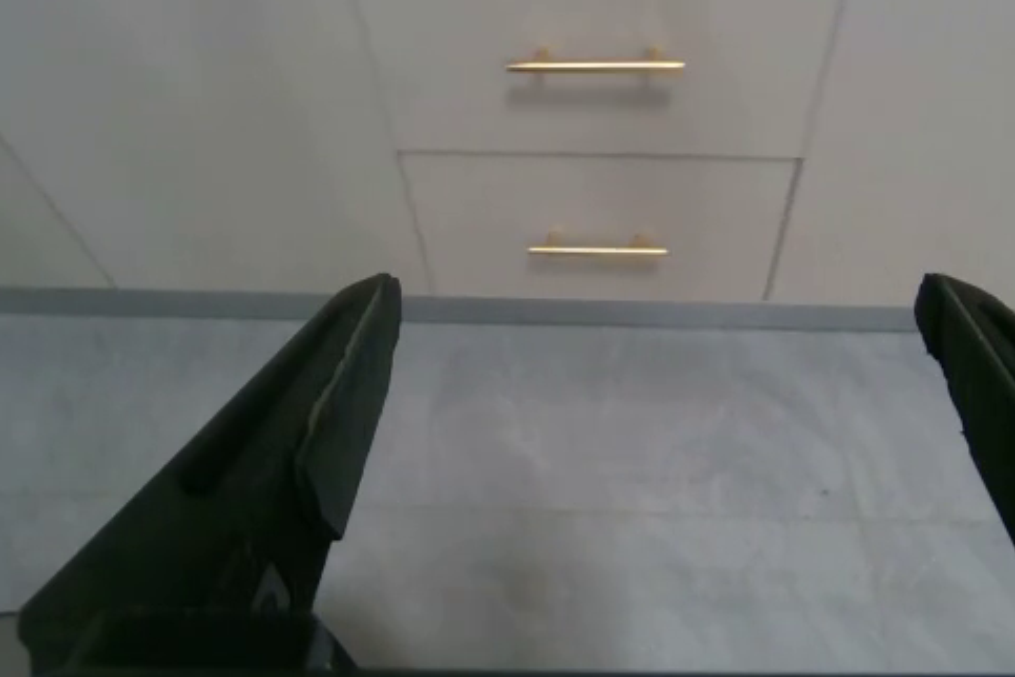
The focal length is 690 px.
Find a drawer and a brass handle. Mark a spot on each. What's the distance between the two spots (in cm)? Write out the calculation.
Drawer: at (696, 204), depth ≈ 74.9 cm
Brass handle: at (660, 66), depth ≈ 60.7 cm
Offset across the image ≈ 11.3 cm
Depth offset = 74.9 - 60.7 = 14.2 cm
Total distance = sqrt(offset across the image^2 + depth offset^2) = sqrt(11.3^2 + 14.2^2) = 18.1 cm
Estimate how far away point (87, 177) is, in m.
0.733
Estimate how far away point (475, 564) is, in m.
0.685
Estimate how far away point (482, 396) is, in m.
0.810
